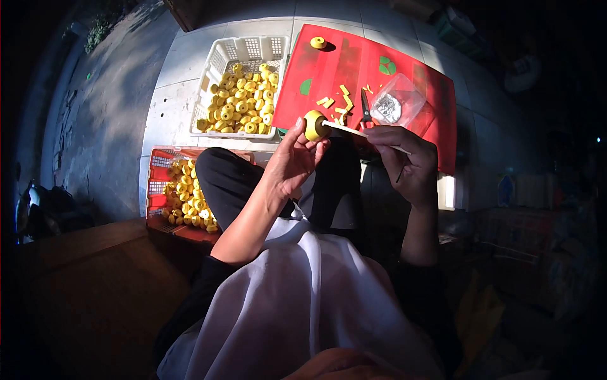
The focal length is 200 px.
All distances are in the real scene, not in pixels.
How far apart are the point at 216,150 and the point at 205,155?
35 mm

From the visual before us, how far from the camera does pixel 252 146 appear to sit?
780 mm

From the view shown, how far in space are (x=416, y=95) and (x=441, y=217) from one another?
26.39 inches

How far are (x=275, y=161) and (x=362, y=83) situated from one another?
40.0cm

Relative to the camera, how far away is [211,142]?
2.536ft

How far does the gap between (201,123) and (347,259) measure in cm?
70.0

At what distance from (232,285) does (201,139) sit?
771 mm

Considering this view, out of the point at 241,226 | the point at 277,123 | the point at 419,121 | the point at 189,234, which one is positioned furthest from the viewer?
the point at 189,234

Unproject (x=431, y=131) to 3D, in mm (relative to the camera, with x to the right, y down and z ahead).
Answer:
(388, -198, 527)

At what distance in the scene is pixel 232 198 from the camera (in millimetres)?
459

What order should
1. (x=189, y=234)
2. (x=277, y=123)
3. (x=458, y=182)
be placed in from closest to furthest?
(x=277, y=123), (x=189, y=234), (x=458, y=182)

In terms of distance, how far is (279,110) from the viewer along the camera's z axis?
1.573ft

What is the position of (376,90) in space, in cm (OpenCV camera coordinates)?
(19.1, -30.4, 50.5)

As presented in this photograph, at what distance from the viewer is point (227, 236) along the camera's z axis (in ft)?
1.072

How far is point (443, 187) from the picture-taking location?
0.879 m

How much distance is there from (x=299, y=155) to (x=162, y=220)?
0.768 m

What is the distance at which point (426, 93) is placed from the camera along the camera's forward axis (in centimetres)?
52.1

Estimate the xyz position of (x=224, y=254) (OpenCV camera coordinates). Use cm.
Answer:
(-16.1, 11.4, 31.7)

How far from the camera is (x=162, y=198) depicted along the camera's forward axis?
67.8 cm

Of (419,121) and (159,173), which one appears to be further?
(159,173)

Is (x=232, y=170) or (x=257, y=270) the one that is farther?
(x=232, y=170)

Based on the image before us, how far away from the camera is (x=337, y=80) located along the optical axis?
0.495 meters

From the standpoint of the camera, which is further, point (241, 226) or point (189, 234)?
point (189, 234)
